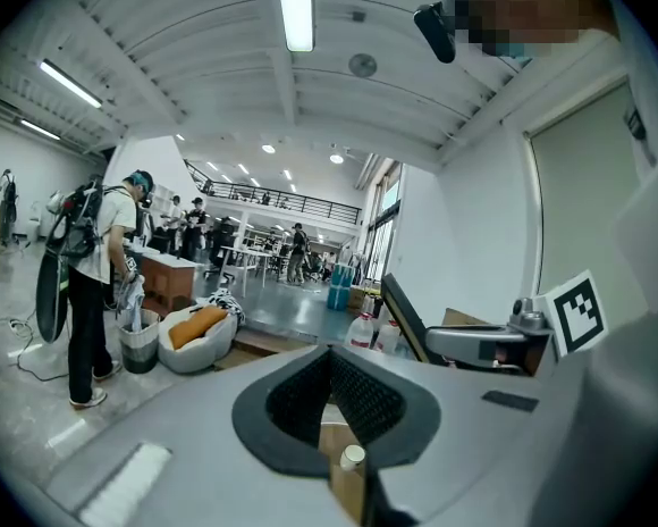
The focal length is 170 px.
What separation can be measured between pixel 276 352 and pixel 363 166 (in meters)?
6.948

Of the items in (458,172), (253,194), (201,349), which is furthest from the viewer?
(253,194)

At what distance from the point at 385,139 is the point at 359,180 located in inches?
202.76

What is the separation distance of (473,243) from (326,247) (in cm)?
635.8

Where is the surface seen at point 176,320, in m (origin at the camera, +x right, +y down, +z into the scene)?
(-1.461, 0.562, 1.274)

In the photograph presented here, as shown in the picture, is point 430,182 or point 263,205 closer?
point 430,182

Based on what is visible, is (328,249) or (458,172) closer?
(458,172)

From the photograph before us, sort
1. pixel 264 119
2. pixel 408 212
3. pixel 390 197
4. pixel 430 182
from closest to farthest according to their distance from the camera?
pixel 264 119 → pixel 430 182 → pixel 408 212 → pixel 390 197

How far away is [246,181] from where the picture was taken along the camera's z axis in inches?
258.21

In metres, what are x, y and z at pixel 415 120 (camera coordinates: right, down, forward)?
(0.983, -1.589, 1.464)

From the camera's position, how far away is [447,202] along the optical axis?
65.80 inches

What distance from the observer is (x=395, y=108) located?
137.7 centimetres

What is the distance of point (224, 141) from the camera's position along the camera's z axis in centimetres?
547.3

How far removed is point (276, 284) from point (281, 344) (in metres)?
2.561

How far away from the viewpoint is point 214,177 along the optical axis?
6556 millimetres

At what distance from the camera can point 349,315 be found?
3.059 m

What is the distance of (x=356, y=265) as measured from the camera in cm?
541.3

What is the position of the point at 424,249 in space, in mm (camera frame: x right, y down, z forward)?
(1234, -179, 2046)

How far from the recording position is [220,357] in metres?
1.267

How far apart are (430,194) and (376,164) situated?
4.100m

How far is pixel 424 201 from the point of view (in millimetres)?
2196

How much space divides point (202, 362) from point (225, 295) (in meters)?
0.685

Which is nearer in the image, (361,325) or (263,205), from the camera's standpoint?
(361,325)
